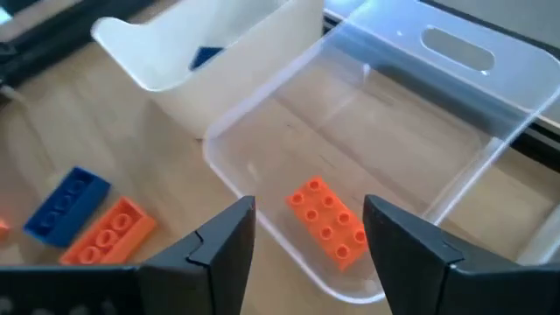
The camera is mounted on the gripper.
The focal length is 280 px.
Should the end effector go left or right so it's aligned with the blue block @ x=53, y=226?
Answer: left
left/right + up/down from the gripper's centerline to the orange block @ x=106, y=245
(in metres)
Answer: 0.15 to the left / 0.09 down
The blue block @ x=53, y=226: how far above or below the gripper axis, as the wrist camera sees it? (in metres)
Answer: 0.08 down
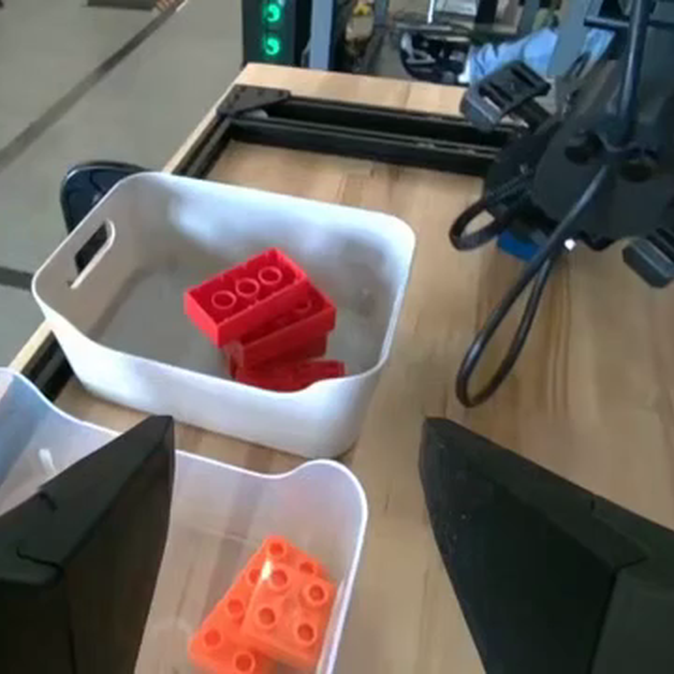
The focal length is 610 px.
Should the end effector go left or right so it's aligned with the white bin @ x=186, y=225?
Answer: left
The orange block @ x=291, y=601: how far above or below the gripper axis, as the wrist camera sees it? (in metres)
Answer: 0.14 down
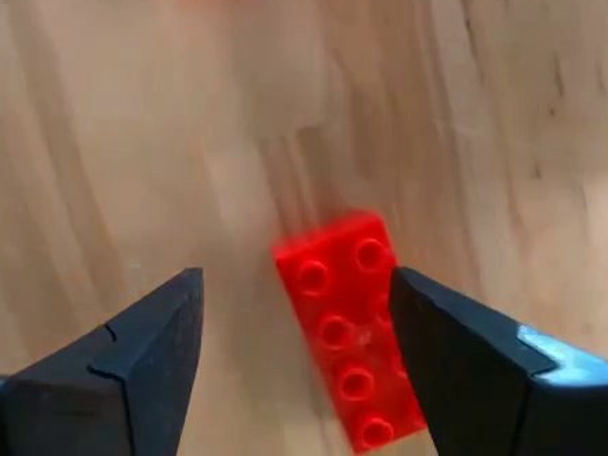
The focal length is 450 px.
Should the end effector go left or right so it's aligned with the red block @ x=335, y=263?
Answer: right
